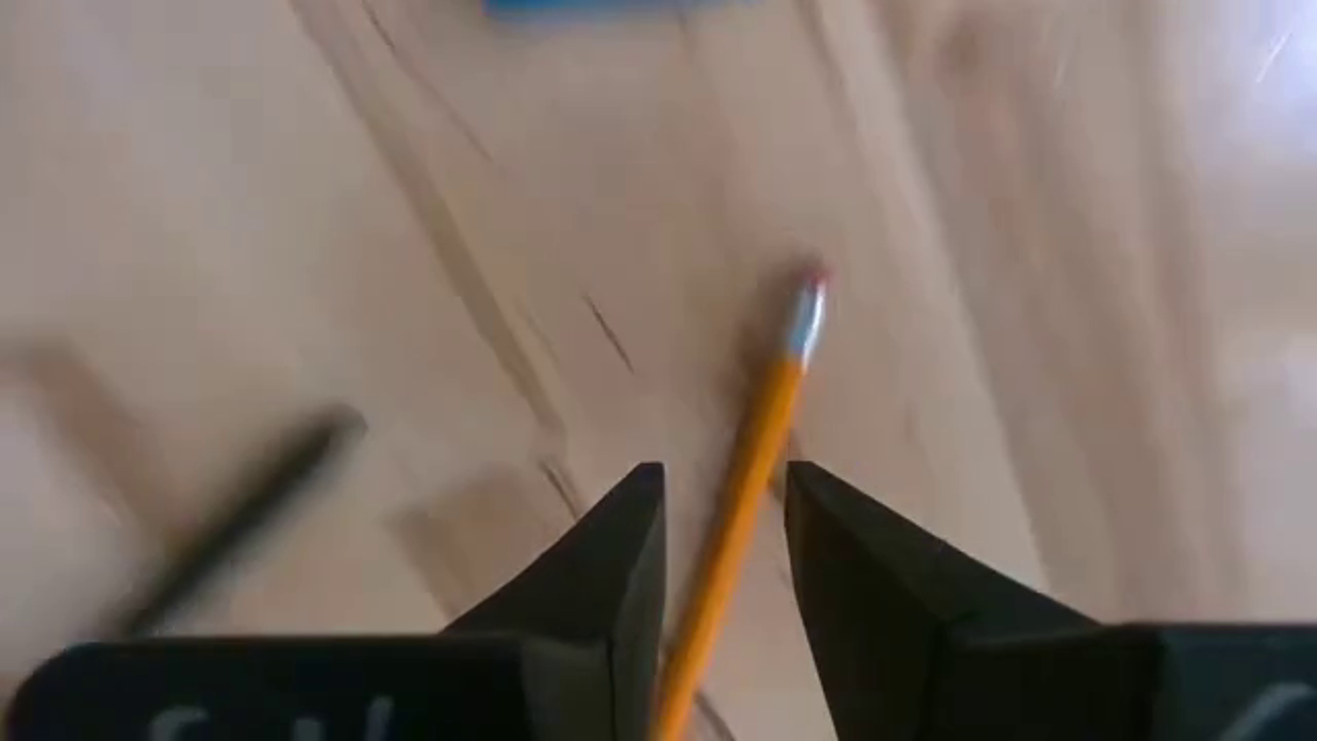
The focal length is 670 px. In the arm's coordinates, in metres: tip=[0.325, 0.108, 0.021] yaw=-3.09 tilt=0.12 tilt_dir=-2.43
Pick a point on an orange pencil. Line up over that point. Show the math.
Orange pencil: at (752, 441)
Going straight down, the gripper lands at: (707, 414)
Gap right in the picture: about 0.010 m
Gap up in the picture: about -0.007 m
Picture right, in the arm's axes = (cos(yaw), sin(yaw)) = (cos(-3.09), sin(-3.09)) = (-0.999, -0.052)
Picture up, in the arm's axes = (-sin(yaw), cos(yaw)) = (0.052, -0.999)
Move = gap right * picture right + gap up * picture up = 0.010 * (-0.999, -0.052) + (-0.007) * (0.052, -0.999) = (-0.010, 0.006) m
New position = tip + move = (0.325, 0.108) + (-0.010, 0.006) = (0.315, 0.114) m
Length of the move = sqrt((-0.010)^2 + 0.006^2) = 0.012 m
Lined up before the move (within 0.02 m)? 0.012 < 0.02, so yes
